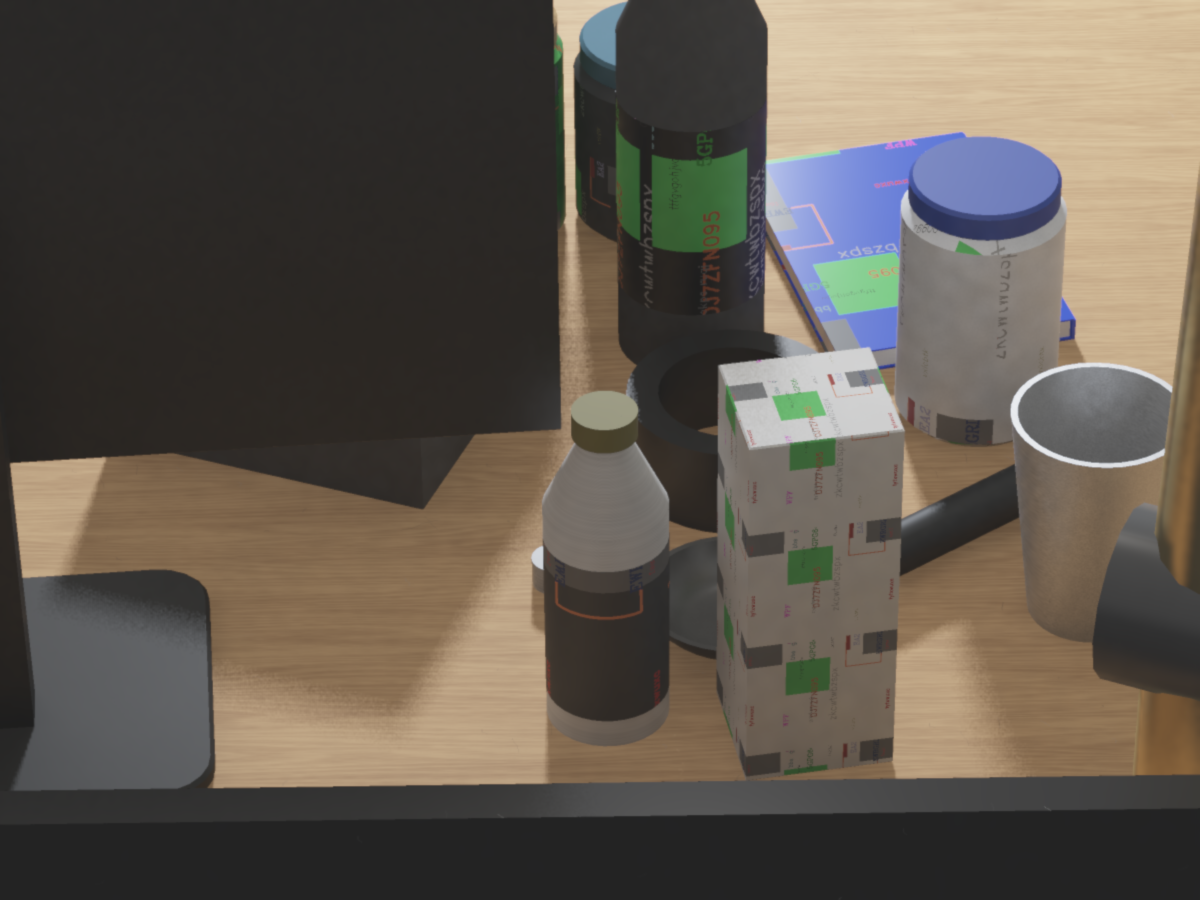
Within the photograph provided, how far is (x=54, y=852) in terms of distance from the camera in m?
1.752

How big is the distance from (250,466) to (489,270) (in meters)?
0.308

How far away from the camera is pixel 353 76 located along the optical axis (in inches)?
76.34

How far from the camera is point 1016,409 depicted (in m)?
2.117

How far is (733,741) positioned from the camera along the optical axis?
6.881 feet

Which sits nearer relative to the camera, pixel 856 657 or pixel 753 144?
pixel 856 657

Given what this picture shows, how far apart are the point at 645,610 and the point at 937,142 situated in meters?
0.521

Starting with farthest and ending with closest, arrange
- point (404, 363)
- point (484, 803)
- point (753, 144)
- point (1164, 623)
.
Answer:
point (753, 144), point (404, 363), point (1164, 623), point (484, 803)

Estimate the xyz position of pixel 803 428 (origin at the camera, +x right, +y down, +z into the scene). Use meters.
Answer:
(0.089, -0.009, 1.977)

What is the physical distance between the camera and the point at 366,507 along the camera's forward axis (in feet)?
7.378

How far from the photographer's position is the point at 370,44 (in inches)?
76.00

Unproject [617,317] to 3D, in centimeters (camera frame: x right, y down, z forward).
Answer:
(0.9, -6.9, 238.0)

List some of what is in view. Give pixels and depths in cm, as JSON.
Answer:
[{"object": "jar", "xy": [977, 285], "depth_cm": 221.9}, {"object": "bottle", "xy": [606, 581], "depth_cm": 204.1}]

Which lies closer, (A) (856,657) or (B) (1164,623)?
(B) (1164,623)

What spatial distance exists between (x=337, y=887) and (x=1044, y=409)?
529 mm

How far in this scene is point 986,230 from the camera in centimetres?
220.4

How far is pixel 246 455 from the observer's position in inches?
89.30

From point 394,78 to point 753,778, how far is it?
37.3 centimetres
